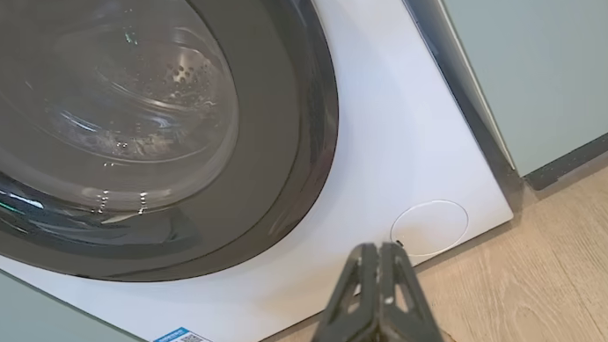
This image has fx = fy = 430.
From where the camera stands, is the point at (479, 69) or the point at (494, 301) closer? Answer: The point at (479, 69).
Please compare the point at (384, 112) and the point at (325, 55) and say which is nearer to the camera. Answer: The point at (325, 55).
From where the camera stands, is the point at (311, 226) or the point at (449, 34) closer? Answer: The point at (449, 34).
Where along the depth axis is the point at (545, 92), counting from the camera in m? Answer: 0.478 metres.
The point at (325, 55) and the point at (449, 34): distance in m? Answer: 0.142 metres.
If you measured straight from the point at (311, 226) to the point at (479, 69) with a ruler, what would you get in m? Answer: 0.284 metres.
